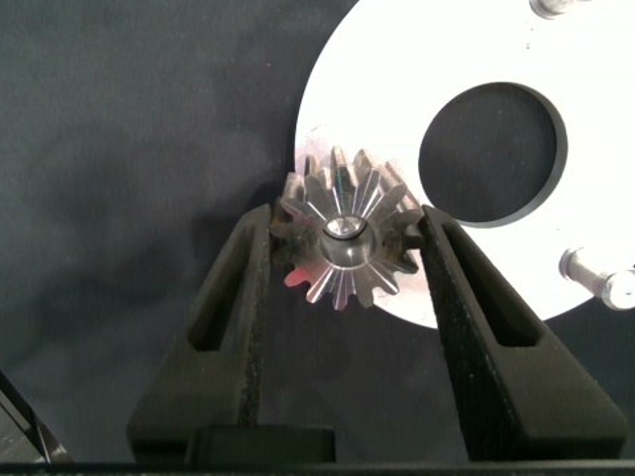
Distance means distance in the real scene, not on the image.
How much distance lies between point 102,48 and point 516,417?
0.538 feet

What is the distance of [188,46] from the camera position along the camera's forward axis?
147 millimetres

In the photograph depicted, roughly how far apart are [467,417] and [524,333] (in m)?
0.020

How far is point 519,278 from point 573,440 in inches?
4.30

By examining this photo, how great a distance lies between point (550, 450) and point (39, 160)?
0.601 ft

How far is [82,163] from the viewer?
0.162m

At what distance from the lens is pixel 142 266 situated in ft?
0.574

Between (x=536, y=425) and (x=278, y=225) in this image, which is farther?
(x=278, y=225)

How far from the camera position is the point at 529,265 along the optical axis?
0.162m

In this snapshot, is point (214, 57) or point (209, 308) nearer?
point (209, 308)

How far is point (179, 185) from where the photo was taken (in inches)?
6.42

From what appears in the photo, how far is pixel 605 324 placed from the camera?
0.577 feet

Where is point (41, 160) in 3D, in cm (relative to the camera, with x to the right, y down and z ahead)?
(-10.7, -3.0, 16.2)

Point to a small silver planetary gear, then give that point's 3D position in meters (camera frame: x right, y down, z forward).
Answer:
(347, 251), at (0.008, 0.004, 0.118)

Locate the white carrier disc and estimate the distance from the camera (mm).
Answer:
[617,158], 149 mm

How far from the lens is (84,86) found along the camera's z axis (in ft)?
0.501

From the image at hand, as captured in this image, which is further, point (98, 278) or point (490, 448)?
point (98, 278)

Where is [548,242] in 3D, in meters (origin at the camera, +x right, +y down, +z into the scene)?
(0.084, 0.002, 0.158)

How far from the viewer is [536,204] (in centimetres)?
15.7
